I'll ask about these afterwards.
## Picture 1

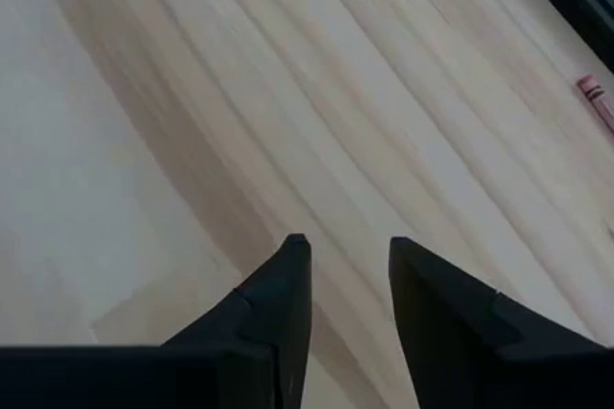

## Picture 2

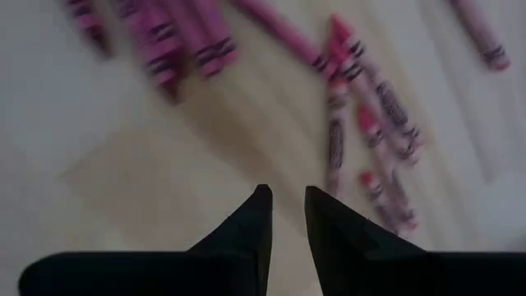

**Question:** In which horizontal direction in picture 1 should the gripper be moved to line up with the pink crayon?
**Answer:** right

